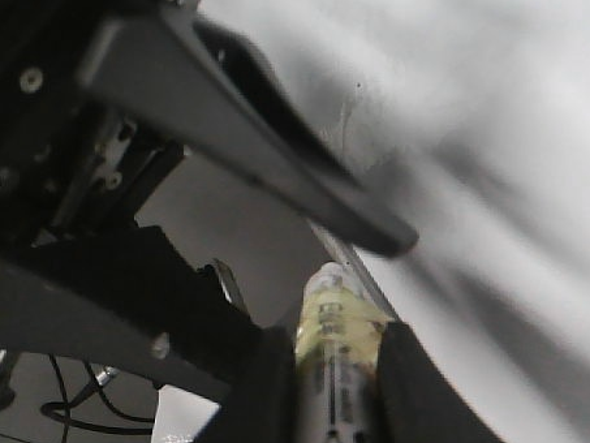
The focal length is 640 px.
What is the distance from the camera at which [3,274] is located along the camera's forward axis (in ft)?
0.52

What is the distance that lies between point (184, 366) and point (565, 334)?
0.407 ft

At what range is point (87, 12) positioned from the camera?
0.473 ft

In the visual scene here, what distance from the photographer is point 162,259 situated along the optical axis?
7.25 inches

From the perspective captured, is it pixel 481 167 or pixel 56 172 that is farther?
pixel 481 167

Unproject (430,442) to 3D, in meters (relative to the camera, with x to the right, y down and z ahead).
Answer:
(0.016, 0.027, 0.078)

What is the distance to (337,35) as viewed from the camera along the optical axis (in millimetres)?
339

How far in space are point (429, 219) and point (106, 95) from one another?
17.5 centimetres

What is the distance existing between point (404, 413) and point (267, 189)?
0.203ft

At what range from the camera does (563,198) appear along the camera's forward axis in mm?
197

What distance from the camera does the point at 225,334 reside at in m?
0.18

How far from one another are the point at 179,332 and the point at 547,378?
130mm

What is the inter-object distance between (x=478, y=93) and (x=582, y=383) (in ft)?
0.35

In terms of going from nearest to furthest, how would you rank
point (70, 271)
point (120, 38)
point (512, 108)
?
point (120, 38), point (70, 271), point (512, 108)

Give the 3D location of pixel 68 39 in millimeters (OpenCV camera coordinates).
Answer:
(-50, -40, 145)

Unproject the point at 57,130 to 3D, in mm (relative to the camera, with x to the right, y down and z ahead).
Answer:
(-57, -22, 158)

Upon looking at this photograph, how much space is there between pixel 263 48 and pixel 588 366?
0.34m

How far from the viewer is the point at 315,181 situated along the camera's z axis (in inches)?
5.20

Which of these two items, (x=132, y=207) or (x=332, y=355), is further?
(x=132, y=207)

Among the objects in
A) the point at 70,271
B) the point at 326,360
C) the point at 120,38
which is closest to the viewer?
the point at 326,360

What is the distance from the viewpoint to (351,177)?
0.507 ft

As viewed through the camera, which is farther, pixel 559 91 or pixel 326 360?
pixel 559 91

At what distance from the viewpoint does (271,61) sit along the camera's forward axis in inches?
18.00
